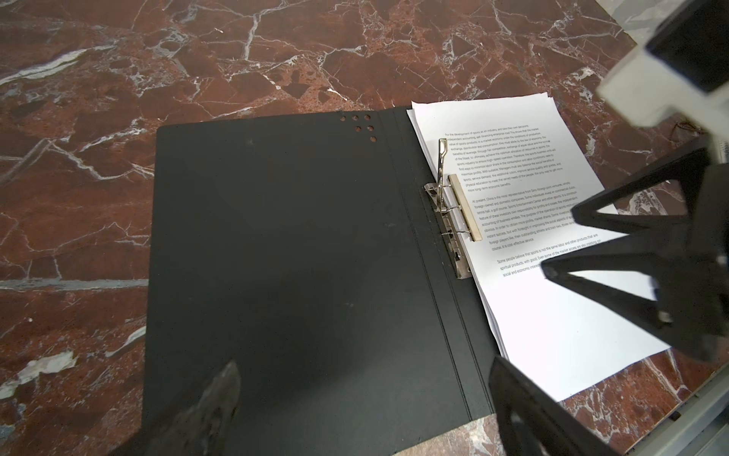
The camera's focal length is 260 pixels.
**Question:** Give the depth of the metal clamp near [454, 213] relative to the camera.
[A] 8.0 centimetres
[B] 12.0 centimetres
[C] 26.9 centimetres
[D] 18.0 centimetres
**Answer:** C

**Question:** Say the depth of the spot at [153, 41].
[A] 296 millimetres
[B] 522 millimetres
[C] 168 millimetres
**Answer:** A

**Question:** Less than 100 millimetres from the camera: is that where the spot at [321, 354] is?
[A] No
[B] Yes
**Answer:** A

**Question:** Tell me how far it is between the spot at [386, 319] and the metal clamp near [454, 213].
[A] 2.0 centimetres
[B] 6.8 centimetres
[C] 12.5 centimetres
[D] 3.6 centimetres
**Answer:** C

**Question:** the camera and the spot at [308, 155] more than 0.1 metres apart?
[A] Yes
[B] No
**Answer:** A

